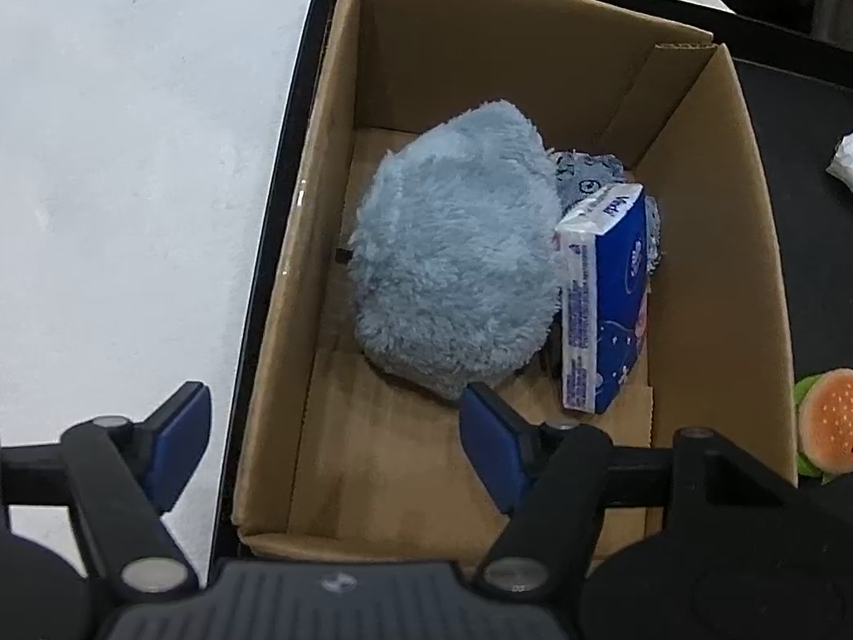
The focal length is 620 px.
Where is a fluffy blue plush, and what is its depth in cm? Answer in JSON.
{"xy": [450, 258], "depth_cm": 17.7}
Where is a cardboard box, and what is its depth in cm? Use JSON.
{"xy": [734, 224], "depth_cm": 18.4}
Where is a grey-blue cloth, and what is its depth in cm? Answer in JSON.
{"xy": [588, 170], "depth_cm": 25.6}
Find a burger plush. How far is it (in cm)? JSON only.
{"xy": [837, 424], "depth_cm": 19.8}
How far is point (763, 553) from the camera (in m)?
0.054
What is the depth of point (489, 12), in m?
0.220
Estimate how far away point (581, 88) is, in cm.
24.3
